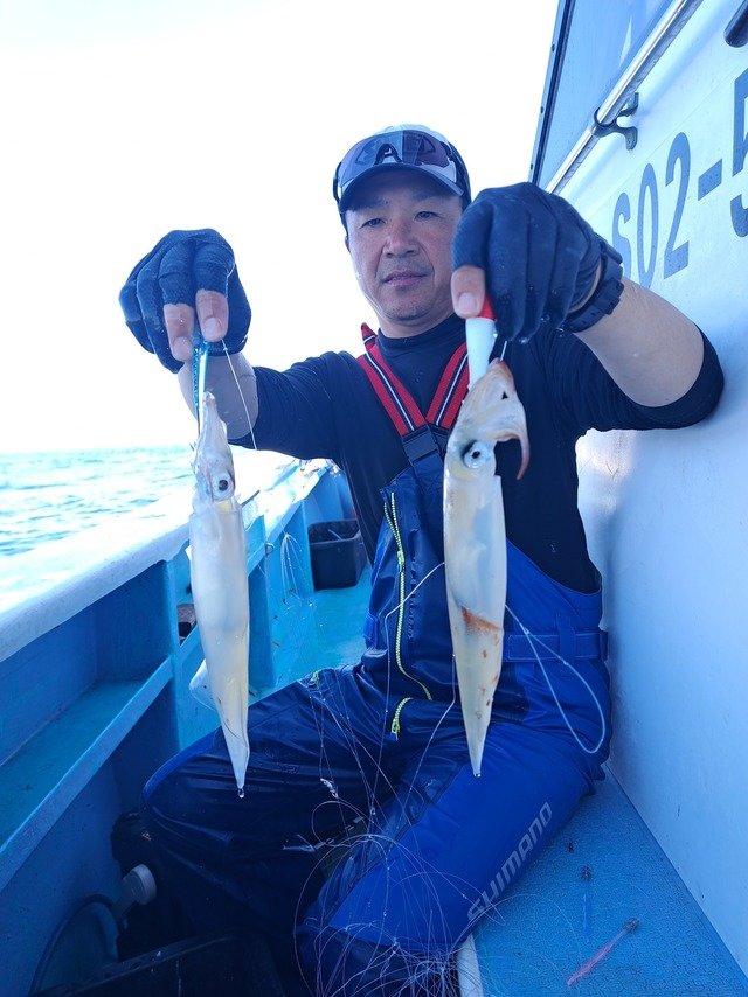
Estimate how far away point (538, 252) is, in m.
0.421
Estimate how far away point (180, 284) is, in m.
0.460
